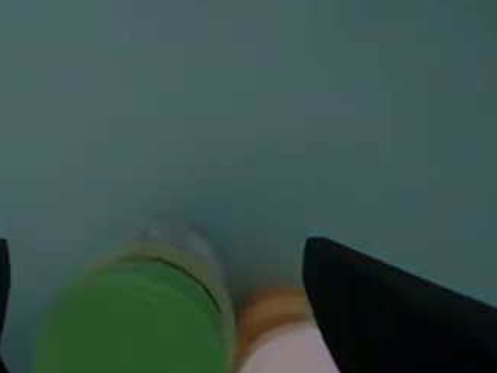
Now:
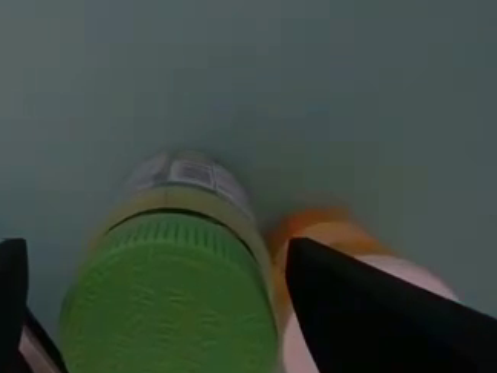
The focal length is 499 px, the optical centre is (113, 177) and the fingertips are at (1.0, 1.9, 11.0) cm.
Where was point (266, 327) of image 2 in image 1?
out of view
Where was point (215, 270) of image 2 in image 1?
[184, 313]
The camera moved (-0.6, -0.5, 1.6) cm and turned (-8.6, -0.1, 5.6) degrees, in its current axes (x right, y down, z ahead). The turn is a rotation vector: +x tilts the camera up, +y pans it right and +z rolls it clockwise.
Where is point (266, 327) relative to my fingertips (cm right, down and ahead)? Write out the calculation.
Same point in image 1: out of view, so can't triangulate
Depth: about 10.1 cm
Right of the camera = (x - centre x) * depth / focal length = (266 - 113) * 10.1 / 499 = 3.1 cm
Down from the camera = (y - centre y) * depth / focal length = (327 - 177) * 10.1 / 499 = 3.0 cm
Offset = (right, down, depth) - fingertips = (3.1, 3.0, 10.1) - (1.0, 1.9, 11.0) = (2.1, 1.1, -0.9) cm
Would closing now pinch that exact spot? maybe
